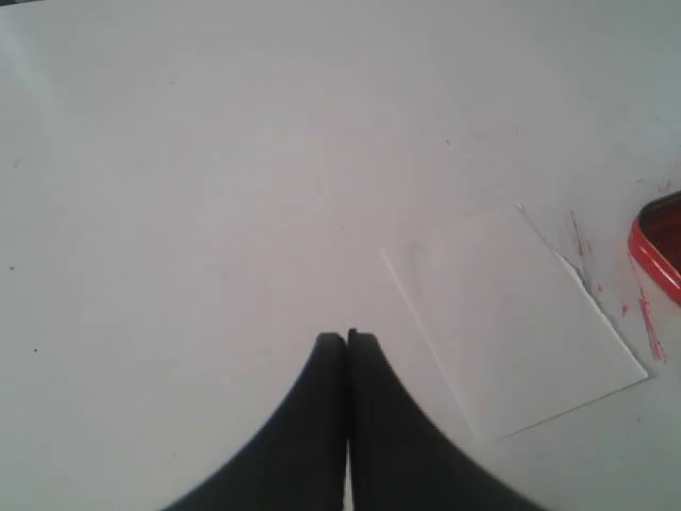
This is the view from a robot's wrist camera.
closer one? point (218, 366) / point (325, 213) Point (218, 366)
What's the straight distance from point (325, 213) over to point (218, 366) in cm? 13.3 cm
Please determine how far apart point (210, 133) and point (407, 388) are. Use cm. 27.4 cm
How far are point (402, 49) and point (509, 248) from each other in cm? 25.4 cm
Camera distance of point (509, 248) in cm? 35.3 cm
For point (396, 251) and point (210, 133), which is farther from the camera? Point (210, 133)
